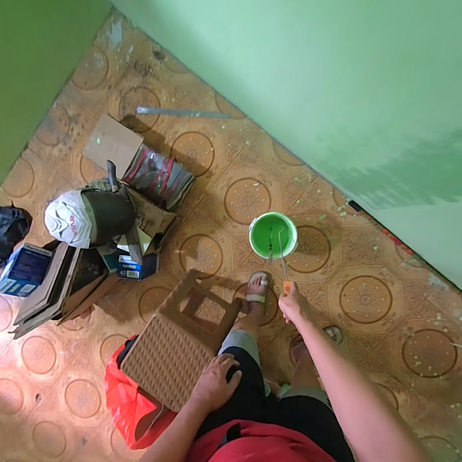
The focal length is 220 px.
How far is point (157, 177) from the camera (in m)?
1.085
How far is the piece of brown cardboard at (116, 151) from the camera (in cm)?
112.1
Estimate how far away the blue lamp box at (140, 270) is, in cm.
115.4
